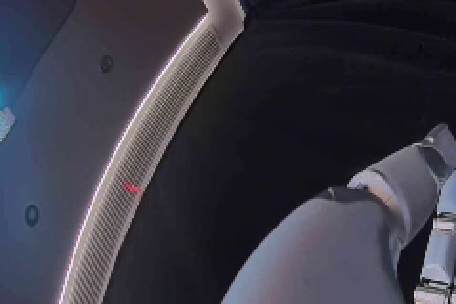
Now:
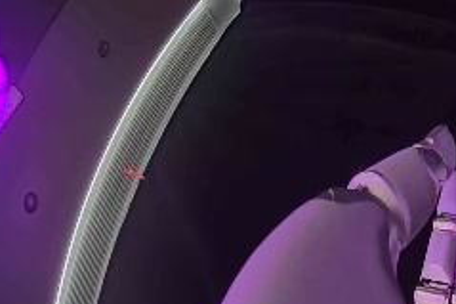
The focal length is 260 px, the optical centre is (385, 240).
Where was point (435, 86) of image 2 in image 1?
[440, 108]
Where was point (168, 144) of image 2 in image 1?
[170, 161]
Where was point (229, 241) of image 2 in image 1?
[229, 265]
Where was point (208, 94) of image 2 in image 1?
[211, 112]
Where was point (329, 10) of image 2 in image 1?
[332, 29]
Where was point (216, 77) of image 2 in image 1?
[219, 95]
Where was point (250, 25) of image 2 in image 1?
[254, 43]
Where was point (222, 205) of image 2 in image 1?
[222, 227]
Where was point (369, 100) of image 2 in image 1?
[371, 122]
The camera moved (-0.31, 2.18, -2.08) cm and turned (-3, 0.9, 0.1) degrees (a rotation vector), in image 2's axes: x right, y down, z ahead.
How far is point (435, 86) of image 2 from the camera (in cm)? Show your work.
Match in image 1: (440, 108)
Lens distortion: too large to triangulate
Estimated depth: about 74.9 cm
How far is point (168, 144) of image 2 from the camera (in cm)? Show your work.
Match in image 1: (170, 161)
Lens distortion: too large to triangulate
Estimated depth: about 102.9 cm
